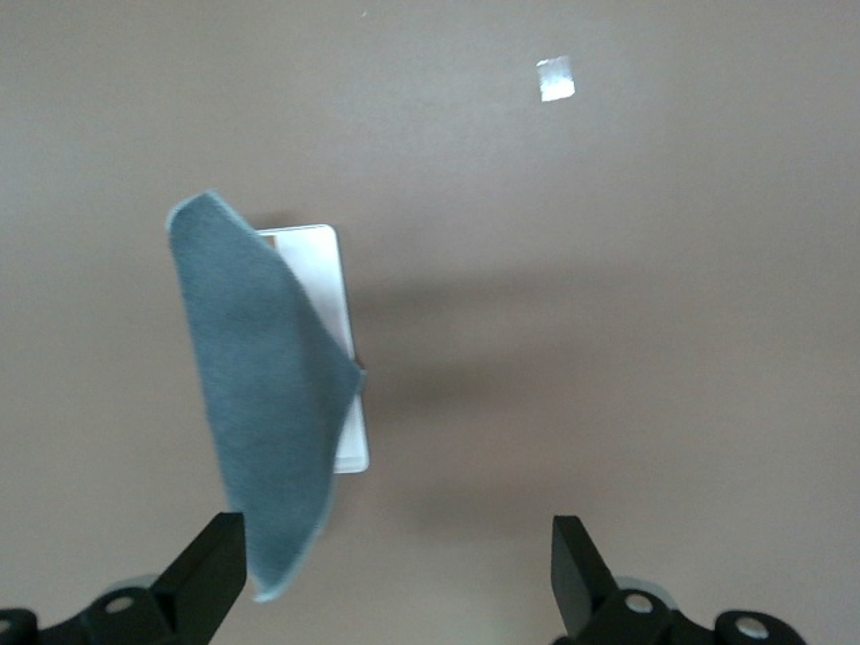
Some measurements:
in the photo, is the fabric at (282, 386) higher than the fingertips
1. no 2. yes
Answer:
2
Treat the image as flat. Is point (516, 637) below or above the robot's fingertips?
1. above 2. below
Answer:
2
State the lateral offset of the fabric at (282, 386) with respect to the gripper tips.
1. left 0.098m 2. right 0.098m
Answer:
1
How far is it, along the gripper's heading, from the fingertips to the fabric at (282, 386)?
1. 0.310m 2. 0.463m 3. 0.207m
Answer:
3
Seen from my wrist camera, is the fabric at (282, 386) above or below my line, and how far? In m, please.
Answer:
up 0.003m
